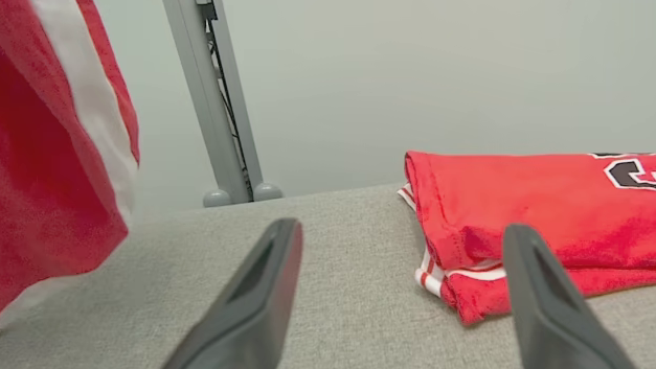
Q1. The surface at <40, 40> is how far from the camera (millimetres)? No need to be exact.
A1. Around 214 millimeters.

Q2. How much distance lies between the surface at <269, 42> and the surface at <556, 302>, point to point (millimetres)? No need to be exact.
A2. Around 612 millimeters.

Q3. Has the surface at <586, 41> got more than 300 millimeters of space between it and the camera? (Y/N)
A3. Y.

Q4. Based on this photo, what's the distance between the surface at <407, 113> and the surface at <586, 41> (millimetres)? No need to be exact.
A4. Around 251 millimeters.

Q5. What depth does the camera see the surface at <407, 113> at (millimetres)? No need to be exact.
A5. Around 682 millimeters.

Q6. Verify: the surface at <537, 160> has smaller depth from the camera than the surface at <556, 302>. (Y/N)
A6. N.

